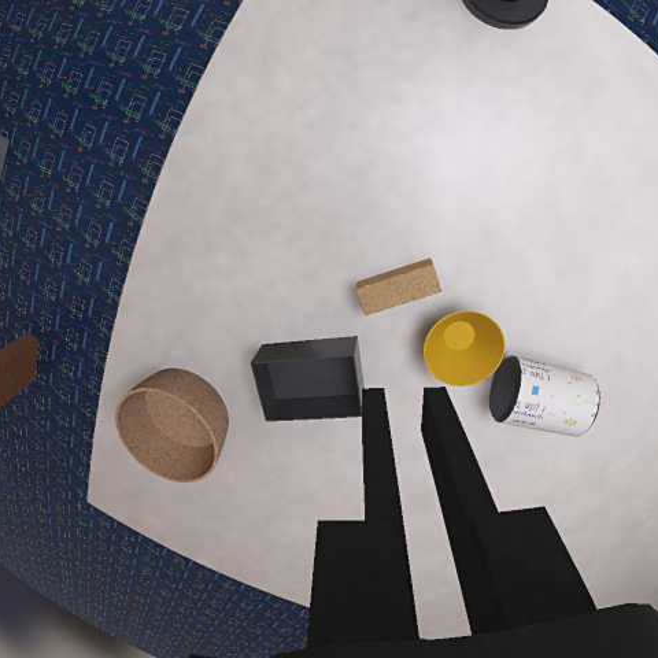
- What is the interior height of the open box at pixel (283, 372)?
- 46 millimeters
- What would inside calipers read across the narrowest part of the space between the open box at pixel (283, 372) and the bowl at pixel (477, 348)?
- 69 millimeters
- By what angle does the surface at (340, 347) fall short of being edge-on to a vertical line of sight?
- 0°
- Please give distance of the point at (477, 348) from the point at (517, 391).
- 68 millimeters
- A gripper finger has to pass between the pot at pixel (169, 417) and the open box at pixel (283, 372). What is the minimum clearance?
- 62 millimeters
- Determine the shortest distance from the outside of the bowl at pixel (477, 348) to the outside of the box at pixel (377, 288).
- 23 millimeters
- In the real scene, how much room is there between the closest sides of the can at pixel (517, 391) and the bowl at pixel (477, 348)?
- 14 millimeters
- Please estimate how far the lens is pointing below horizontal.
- 67°
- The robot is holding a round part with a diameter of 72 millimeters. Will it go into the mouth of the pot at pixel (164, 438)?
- Yes
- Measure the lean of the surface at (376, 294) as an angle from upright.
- 90°
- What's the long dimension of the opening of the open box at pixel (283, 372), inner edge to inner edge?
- 106 millimeters
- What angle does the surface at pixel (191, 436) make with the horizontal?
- 0°
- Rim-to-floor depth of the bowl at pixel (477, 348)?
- 36 millimeters
